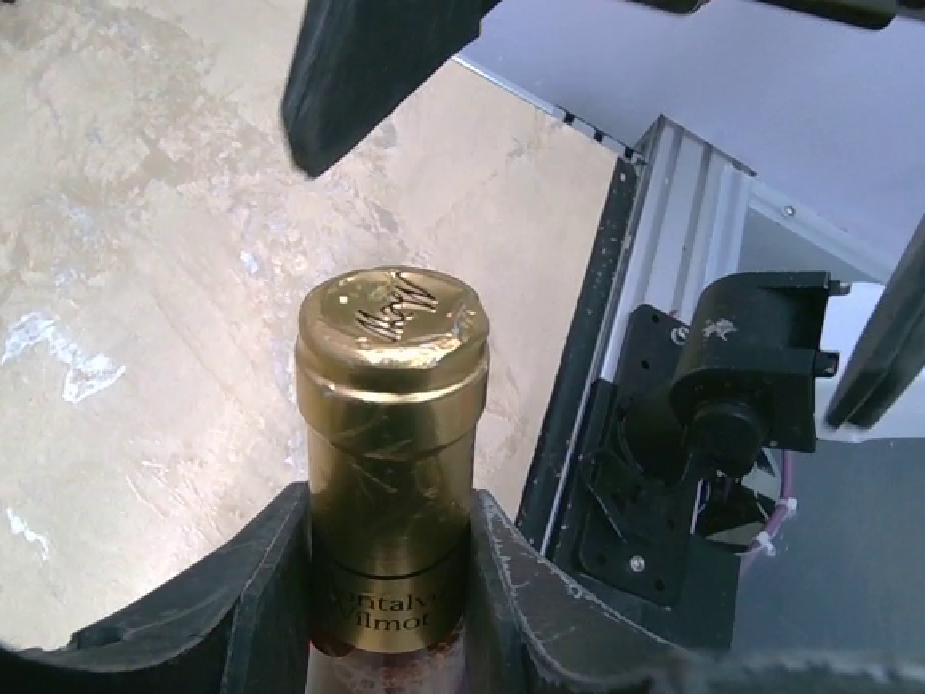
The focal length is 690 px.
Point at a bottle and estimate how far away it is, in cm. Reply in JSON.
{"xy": [389, 352], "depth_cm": 9.3}
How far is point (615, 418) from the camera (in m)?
0.444
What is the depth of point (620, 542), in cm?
41.2
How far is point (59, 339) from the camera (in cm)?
36.0
